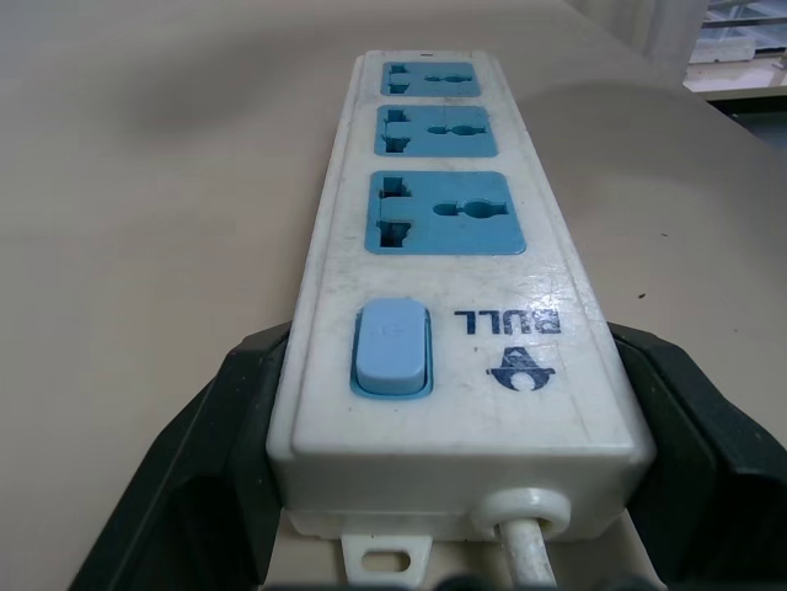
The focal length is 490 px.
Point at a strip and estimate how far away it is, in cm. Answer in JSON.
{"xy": [450, 245], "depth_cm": 10.1}
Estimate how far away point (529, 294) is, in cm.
8.9
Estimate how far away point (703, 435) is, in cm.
6.2
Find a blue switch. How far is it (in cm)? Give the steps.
Location: (394, 350)
Edges: (353, 348), (431, 348)
Size in pixels = 431 - 353 = 78 px
True size ≈ 1.2 cm
Distance from the camera = focal length × true size / size in pixels = 490 × 1.2 / 78 = 7.5 cm
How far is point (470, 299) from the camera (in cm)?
8.9
